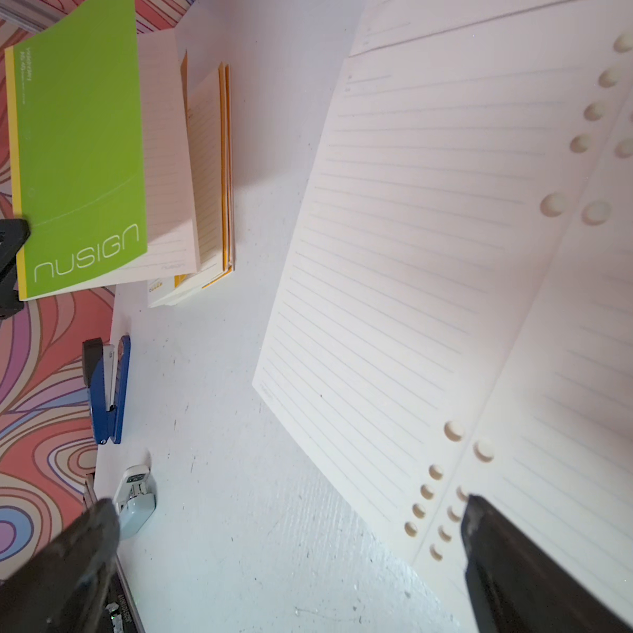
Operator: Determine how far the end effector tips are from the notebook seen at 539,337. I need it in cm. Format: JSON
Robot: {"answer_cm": 10.7}
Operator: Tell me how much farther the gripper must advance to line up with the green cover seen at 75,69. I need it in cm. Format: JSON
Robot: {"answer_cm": 26.6}
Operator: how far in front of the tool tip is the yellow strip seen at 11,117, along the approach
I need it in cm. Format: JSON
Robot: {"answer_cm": 27.6}
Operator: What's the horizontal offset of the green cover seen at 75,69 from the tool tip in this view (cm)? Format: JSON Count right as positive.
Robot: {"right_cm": -17.6}
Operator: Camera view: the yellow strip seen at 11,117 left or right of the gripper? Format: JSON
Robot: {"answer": "left"}
